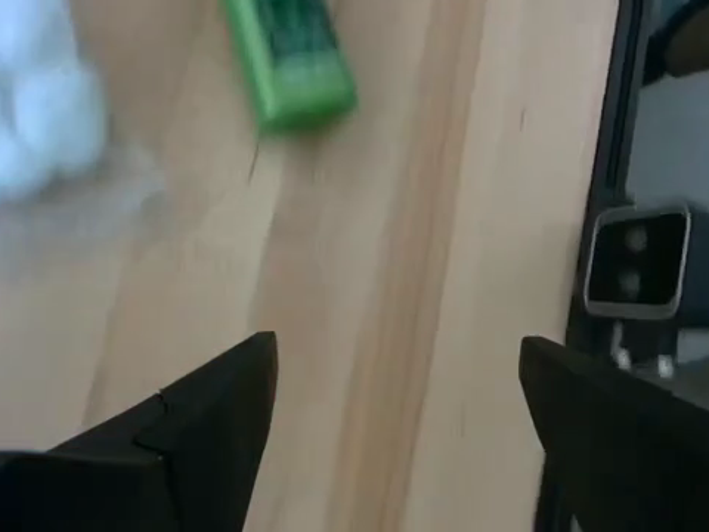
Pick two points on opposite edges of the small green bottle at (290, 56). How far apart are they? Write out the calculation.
Real size: about 3.3 cm
Endpoints: (245, 70), (336, 43)
Size in the image = sqrt((336 - 245)^2 + (70 - 43)^2) = 95 px
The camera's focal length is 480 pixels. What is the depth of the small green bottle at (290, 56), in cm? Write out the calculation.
Distance from the camera = focal length * real size / size in the image = 480 * 3.3 / 95 = 16.7 cm
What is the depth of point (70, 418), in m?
0.161
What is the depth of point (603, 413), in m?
0.077
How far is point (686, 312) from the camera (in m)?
0.174
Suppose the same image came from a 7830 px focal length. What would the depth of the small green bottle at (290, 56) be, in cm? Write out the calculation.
Distance from the camera = focal length * real size / size in the image = 7830 * 3.3 / 95 = 272.0 cm
